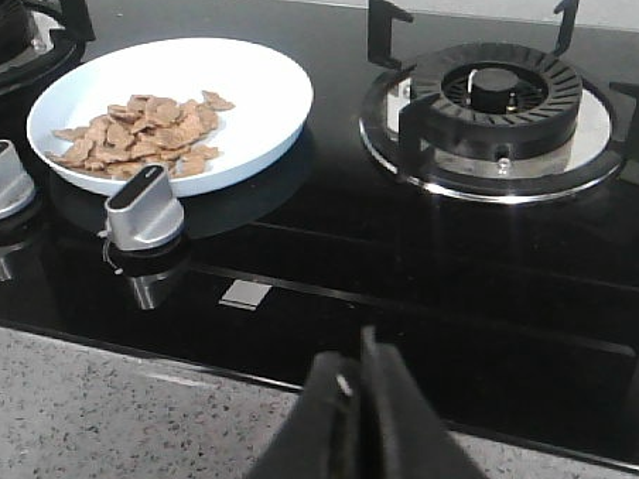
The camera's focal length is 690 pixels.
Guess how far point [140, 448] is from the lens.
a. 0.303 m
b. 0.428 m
a.
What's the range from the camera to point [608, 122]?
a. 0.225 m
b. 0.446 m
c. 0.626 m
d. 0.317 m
b.
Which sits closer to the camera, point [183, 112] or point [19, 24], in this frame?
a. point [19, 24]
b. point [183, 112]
b.
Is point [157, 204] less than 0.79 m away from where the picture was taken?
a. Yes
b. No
a.
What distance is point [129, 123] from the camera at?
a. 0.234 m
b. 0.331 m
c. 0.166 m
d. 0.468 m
d.
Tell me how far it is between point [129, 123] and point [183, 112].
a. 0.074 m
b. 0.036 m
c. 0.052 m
b.
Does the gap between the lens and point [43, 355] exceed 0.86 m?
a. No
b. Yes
a.
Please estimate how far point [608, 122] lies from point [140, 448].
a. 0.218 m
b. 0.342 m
b.
